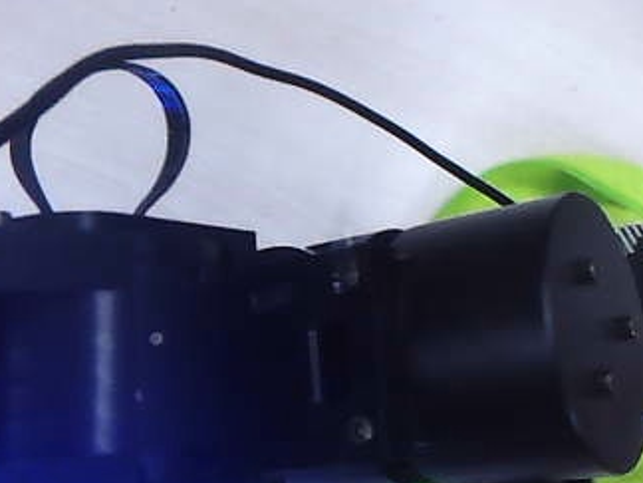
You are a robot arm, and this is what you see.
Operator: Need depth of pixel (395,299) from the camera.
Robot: Its depth is about 18.1 centimetres.
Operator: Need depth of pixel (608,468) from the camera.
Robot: Its depth is about 17.3 centimetres.
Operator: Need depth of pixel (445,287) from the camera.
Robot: Its depth is about 17.7 centimetres.
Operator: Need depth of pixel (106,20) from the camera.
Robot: Its depth is about 39.1 centimetres.
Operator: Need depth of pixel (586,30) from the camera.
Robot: Its depth is about 42.4 centimetres.
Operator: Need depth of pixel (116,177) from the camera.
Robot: Its depth is about 38.1 centimetres.
